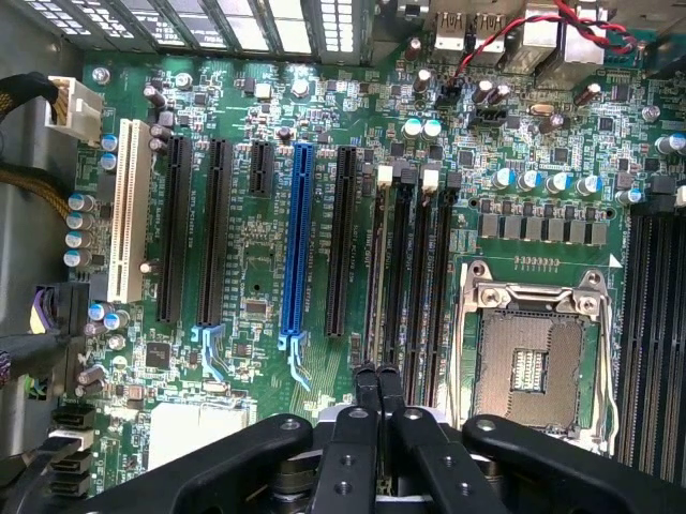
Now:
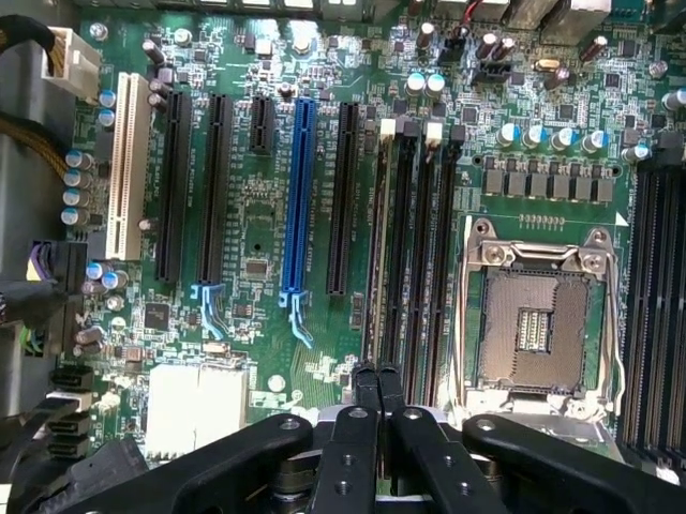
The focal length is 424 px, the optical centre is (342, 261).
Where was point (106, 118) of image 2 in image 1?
[108, 162]
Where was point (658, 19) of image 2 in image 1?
[651, 65]
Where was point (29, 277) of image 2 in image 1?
[33, 327]
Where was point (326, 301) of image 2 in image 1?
[324, 342]
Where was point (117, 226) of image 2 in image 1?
[119, 269]
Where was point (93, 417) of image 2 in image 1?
[95, 454]
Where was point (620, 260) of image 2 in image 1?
[613, 302]
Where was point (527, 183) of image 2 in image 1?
[523, 226]
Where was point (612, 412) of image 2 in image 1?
[606, 452]
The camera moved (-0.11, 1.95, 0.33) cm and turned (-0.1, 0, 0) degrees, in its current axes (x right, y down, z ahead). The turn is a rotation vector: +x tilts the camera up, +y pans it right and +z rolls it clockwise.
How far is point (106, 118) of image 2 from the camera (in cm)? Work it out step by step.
Match in image 1: (108, 162)
Lens distortion: small
With the camera's turn undone = (108, 162) rotated by (0.1, 0, 0) degrees = (108, 161)
Parallax in y = 161 - 118 = 43 px
Pixels from centre = 161 - 261 = -100 px
Depth = (focal length · move down - pixels from centre · move ahead) / parallax = (424 · 1.95 - (-100) · 0.33) / 43 = (826.8 - (-33)) / 43 = 859.8 / 43 = 20.0 cm
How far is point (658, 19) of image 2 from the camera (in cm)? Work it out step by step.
Match in image 1: (651, 65)
Lens distortion: small
With the camera's turn undone = (651, 65) rotated by (0.1, 0, 0) degrees = (651, 64)
Parallax in y = 64 - 19 = 45 px
Pixels from centre = 64 - 261 = -197 px
Depth = (focal length · move down - pixels from centre · move ahead) / parallax = (424 · 1.95 - (-197) · 0.33) / 45 = (826.8 - (-65.01)) / 45 = 891.81 / 45 = 19.8 cm
